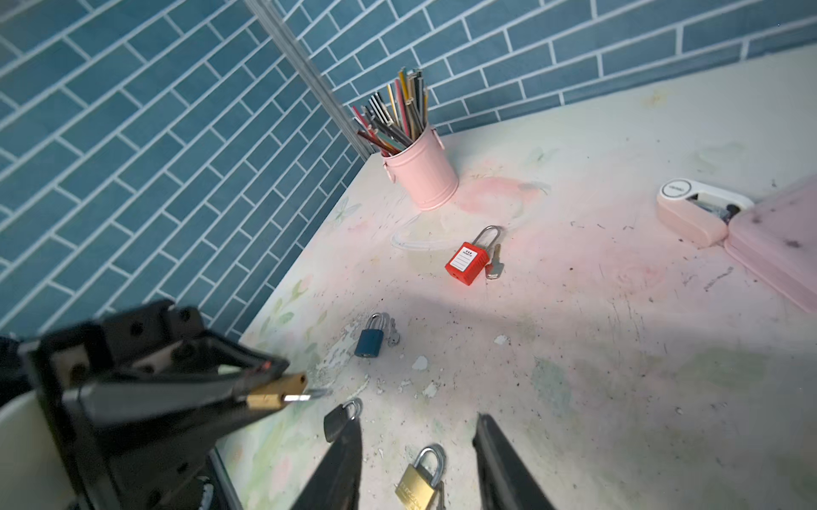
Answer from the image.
Input: What is the depth gap between the gripper fingertips and the blue padlock at (369, 341), along the approach direction only?
(A) 53 cm (B) 12 cm (C) 25 cm
Output: C
Input: Lateral offset direction of the blue padlock at (369, 341) relative to the TCP: left or right?
(A) left (B) right
Output: A
Input: How far are the gripper fingertips from the key at (495, 264)?
(A) 65 cm (B) 30 cm
Output: B
Input: Please estimate the fingertips' distance from the held padlock at (277, 390).
(A) 2 cm (B) 4 cm (C) 8 cm (D) 1 cm
Output: C
